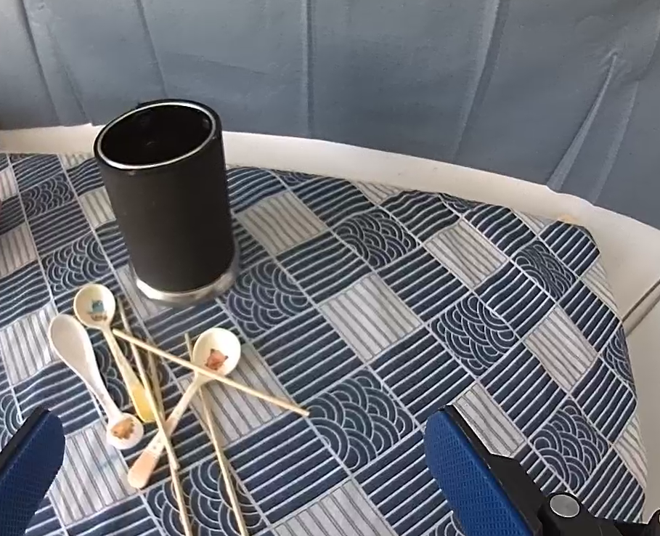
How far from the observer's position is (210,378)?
14.06 inches

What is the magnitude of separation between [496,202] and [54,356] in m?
0.552

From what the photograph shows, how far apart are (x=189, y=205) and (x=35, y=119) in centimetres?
49.2

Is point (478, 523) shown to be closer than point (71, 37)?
Yes

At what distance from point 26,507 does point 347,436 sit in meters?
0.300

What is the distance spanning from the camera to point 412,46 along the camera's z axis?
45.5 centimetres

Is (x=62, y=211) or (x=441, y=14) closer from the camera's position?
(x=441, y=14)

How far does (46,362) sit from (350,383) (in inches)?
11.09

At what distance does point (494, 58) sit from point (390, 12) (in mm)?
128

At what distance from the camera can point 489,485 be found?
0.080 m

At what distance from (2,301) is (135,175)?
0.828ft

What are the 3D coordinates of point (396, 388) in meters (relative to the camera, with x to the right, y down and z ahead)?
(0.060, 0.103, 0.377)

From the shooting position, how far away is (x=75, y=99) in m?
0.561

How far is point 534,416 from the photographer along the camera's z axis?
1.212 feet

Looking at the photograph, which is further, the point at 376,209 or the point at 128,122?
the point at 376,209

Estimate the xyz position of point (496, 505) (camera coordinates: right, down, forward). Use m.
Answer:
(0.035, 0.045, 0.076)

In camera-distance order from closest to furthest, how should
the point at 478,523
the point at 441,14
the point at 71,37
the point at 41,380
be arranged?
1. the point at 478,523
2. the point at 41,380
3. the point at 441,14
4. the point at 71,37

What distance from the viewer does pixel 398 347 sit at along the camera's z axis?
1.323ft

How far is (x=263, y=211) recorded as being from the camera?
0.499 metres

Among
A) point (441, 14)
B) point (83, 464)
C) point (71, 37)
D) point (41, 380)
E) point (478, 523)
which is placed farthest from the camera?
point (71, 37)

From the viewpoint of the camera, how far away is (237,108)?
1.827 feet

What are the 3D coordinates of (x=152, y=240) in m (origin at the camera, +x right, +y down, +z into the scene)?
(-0.147, -0.024, 0.352)

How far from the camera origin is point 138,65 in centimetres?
51.2
